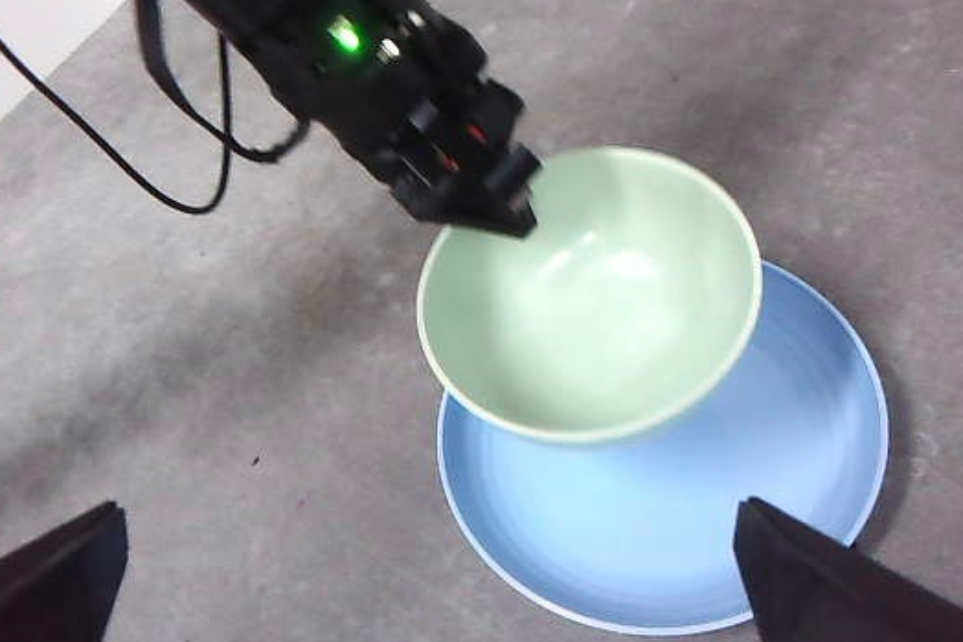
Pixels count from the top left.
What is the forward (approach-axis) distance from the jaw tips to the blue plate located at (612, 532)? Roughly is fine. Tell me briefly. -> I'd say 9 in.
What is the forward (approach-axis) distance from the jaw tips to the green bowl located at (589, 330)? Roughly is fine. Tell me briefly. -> I'd say 10 in.
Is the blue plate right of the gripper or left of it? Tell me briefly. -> I'd say right.
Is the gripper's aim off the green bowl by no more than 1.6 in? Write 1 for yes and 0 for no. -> 0
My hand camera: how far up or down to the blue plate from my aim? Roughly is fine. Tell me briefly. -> Move 6 in down.
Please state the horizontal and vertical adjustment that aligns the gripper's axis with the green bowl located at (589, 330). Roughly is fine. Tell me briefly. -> Move 3 in right and 3 in down.
